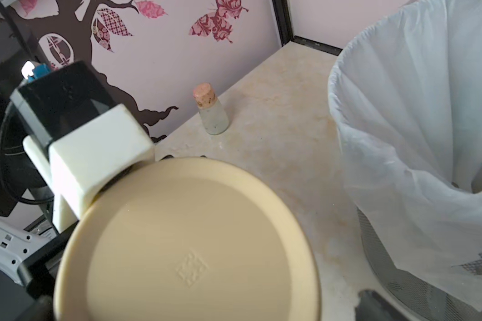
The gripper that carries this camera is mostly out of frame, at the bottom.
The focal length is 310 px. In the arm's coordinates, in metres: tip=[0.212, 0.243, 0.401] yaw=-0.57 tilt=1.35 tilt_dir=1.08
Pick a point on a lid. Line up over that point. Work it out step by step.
Lid: at (189, 300)
Where the gripper would land: (209, 312)
Offset right in the picture ≈ -0.002 m
Offset up in the picture ≈ -0.001 m
Picture right, in the arm's axes = (cos(yaw), sin(yaw)) = (cos(-0.57), sin(-0.57)) = (0.842, -0.540)
Picture up, in the arm's axes = (-sin(yaw), cos(yaw)) = (0.540, 0.842)
Move = offset right · picture right + offset up · picture up = -0.002 · (0.842, -0.540) + (-0.001) · (0.540, 0.842) = (-0.002, 0.000) m
Goal = tip + move = (0.212, 0.243) + (-0.002, 0.000) = (0.210, 0.243) m
Distance to move = √((-0.002)² + 0.000²) = 0.002 m
Already lined up (within 0.02 m)? 0.002 < 0.02, so yes
